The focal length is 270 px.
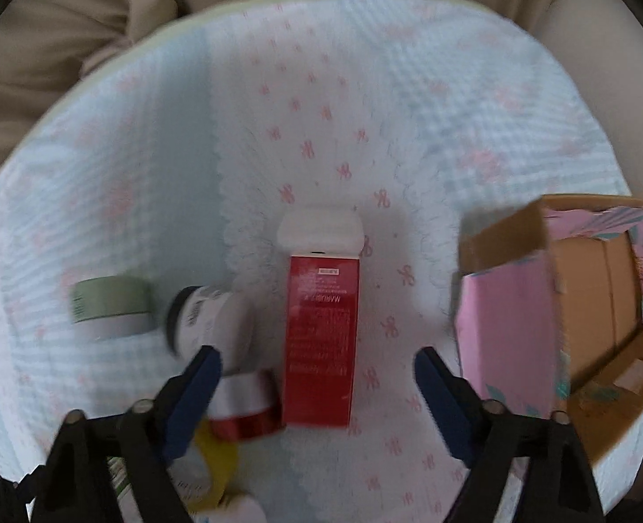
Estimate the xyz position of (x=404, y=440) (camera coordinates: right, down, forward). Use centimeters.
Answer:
(6.1, 12.8, 15.8)

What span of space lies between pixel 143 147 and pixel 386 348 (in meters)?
0.282

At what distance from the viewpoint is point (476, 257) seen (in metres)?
0.164

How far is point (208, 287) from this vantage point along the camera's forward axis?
17.0cm

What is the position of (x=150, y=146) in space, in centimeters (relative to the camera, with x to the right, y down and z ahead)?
(-16.4, -11.4, 20.7)

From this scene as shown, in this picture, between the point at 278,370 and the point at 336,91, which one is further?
the point at 336,91

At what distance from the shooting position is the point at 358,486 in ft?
0.493

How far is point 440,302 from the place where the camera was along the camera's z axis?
0.176 metres

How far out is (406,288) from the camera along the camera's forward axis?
179mm

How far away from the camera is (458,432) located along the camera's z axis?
0.217ft

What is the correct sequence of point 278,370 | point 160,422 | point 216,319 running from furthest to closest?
1. point 278,370
2. point 216,319
3. point 160,422

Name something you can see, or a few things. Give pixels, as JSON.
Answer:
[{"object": "pink box", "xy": [536, 302]}]

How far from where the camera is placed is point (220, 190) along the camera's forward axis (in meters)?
0.196

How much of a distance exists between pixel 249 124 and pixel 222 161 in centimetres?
4.2

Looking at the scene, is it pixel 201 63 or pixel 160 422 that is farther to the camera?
pixel 201 63

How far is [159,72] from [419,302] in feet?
1.252

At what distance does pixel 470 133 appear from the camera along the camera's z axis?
20.2 cm

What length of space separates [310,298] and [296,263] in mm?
22
